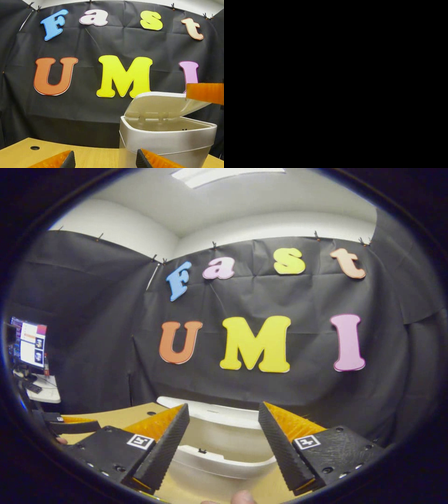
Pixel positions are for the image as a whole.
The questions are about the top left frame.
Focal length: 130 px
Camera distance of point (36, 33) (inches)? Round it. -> Close to 33 inches.
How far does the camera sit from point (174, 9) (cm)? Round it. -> It's about 96 centimeters away.
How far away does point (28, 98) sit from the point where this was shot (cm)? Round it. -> 69 centimeters from the camera.
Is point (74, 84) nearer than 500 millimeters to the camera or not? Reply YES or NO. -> NO
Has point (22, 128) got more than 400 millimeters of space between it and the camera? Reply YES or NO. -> YES
